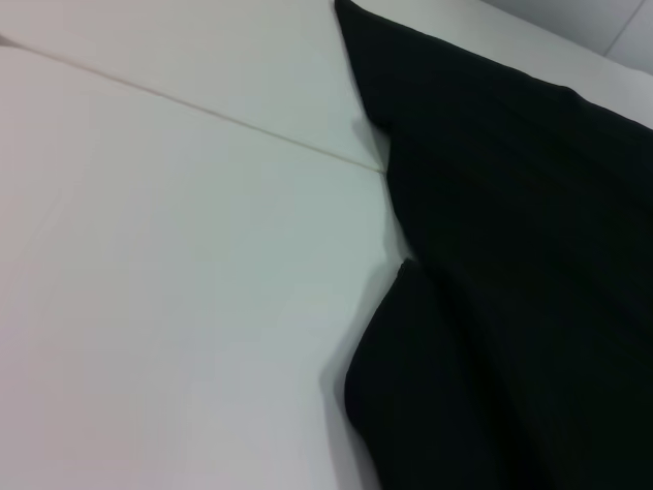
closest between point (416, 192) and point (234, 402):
point (234, 402)
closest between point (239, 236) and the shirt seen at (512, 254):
point (239, 236)
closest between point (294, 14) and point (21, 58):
point (21, 58)
